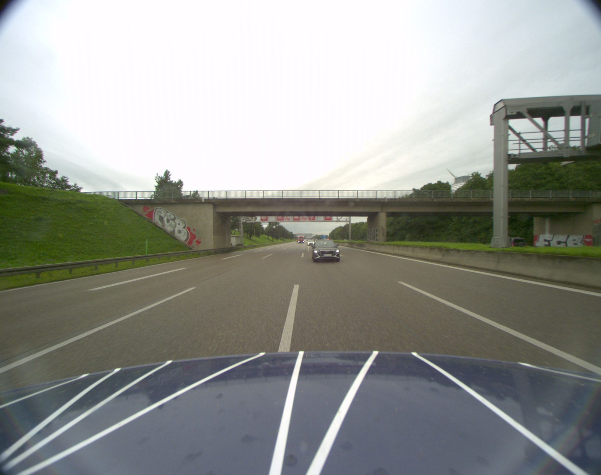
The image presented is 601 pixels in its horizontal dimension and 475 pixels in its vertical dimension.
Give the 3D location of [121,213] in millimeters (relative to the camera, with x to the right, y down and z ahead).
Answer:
(-20595, -2762, 25525)

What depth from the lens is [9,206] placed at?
18666 mm

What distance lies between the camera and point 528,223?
3690cm

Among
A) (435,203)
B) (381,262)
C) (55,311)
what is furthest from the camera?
(435,203)

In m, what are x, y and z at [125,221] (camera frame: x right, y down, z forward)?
(-19.39, -1.80, 24.59)

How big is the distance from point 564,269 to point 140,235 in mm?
29320

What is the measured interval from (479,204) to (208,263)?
32807mm

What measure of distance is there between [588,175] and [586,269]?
5202cm

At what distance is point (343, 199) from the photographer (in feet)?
90.5

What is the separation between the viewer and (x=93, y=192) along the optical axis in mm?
28662

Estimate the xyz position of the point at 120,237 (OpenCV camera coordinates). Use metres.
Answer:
(-17.61, 0.03, 21.72)

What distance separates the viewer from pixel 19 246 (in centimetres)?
1609

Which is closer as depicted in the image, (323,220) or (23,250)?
(23,250)

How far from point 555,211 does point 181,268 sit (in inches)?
1701

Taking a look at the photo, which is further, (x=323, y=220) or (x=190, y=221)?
(x=323, y=220)

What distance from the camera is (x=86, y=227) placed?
2064cm

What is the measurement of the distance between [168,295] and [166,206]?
26.0m

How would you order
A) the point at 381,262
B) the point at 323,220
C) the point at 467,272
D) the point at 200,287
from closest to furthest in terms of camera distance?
the point at 200,287, the point at 467,272, the point at 381,262, the point at 323,220

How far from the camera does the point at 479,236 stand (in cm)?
4633

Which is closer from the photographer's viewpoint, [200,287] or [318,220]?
[200,287]

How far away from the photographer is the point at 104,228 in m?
21.6

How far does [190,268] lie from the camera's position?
47.3 feet

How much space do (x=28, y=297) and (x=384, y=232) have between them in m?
29.0
